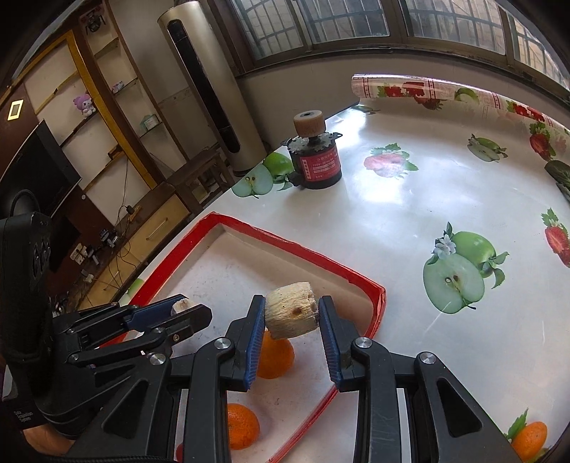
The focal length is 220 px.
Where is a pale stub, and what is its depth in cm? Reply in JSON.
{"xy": [291, 313], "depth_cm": 11.0}
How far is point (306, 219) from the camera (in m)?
0.235
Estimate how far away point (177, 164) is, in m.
1.678
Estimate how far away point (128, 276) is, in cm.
133.3
